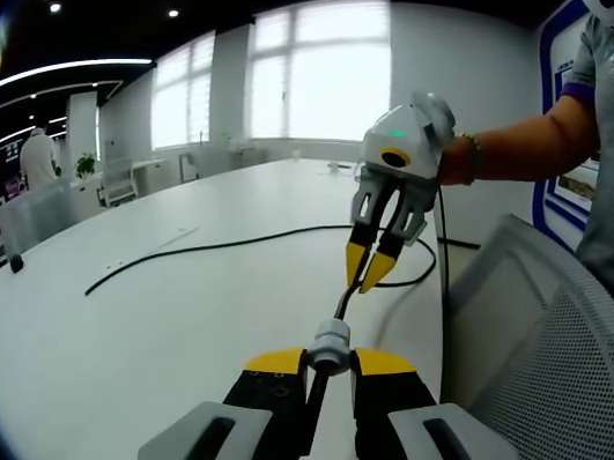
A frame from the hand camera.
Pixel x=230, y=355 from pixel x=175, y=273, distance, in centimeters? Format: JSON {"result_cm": 23.2}
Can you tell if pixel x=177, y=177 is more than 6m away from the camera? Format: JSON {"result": false}
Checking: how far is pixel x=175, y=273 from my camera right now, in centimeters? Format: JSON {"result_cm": 40.5}
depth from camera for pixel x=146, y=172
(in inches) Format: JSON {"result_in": 118.6}
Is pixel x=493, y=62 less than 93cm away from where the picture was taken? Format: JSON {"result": false}
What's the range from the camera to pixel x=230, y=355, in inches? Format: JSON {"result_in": 9.7}
